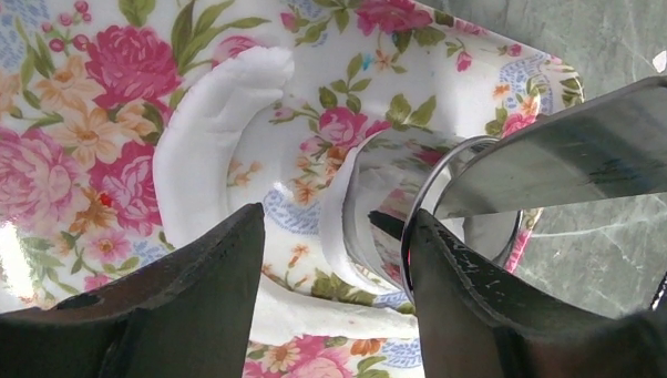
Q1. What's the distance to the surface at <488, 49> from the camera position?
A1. 16.8cm

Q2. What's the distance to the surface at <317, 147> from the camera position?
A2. 17.4cm

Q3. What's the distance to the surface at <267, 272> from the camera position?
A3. 18.9cm

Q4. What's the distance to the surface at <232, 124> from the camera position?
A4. 15.5cm

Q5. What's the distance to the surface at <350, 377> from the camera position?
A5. 22.5cm

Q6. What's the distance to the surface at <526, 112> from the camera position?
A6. 19.5cm

